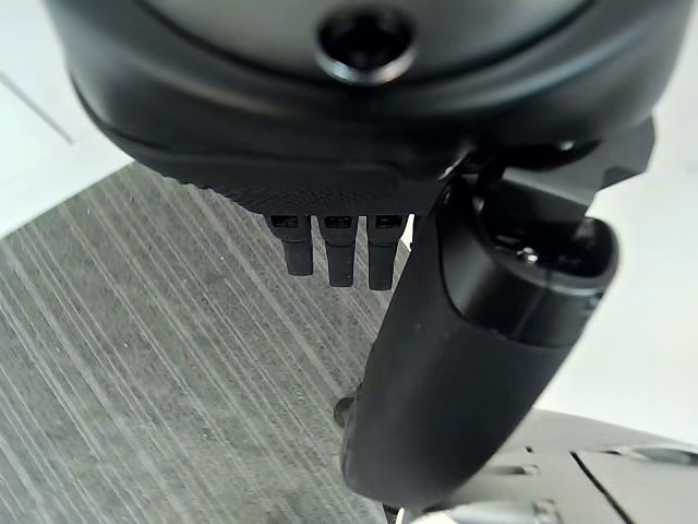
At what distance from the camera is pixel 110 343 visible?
0.521 meters

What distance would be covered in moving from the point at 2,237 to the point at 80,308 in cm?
18.2

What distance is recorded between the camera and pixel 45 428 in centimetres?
49.1

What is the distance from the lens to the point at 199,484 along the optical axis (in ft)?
1.688

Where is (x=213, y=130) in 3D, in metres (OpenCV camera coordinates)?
(-0.024, -0.023, 0.052)

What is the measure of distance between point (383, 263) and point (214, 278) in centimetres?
48.4

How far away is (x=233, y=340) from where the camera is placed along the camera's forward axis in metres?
0.551

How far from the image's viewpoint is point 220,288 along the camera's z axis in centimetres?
56.2

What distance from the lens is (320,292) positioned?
0.582 meters

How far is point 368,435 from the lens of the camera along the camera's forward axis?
0.261 ft

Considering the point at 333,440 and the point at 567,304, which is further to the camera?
the point at 333,440

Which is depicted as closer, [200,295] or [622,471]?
[622,471]

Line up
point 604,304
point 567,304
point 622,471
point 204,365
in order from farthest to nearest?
point 204,365, point 604,304, point 622,471, point 567,304

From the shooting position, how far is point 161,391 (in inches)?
20.52

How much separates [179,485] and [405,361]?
2.007 feet

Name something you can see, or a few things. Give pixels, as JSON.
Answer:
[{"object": "floor", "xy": [164, 359]}]

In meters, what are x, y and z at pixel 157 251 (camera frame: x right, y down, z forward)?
(-0.350, -0.041, 0.558)

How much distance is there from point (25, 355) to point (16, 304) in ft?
0.275
